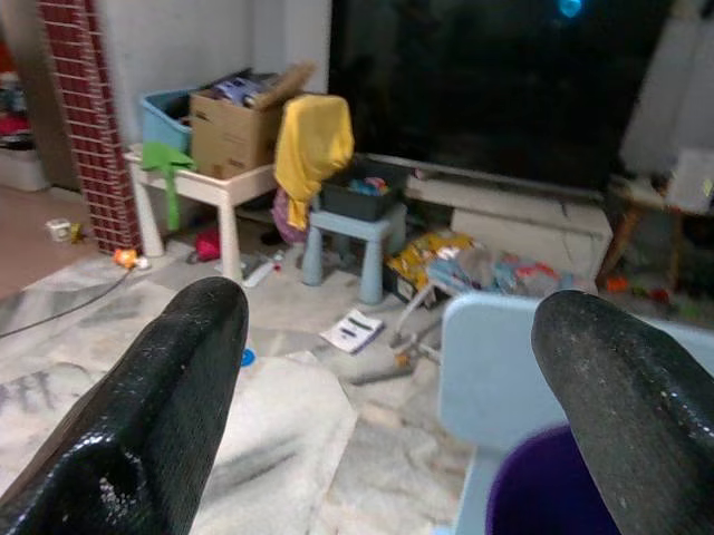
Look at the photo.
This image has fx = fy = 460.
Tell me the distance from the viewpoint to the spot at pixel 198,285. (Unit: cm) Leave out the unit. 10
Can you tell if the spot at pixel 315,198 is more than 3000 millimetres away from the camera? No.
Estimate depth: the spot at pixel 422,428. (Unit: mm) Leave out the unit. 1141
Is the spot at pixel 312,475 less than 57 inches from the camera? Yes.
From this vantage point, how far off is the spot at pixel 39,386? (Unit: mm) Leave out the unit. 1193
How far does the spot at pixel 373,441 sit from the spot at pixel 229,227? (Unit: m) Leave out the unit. 0.84
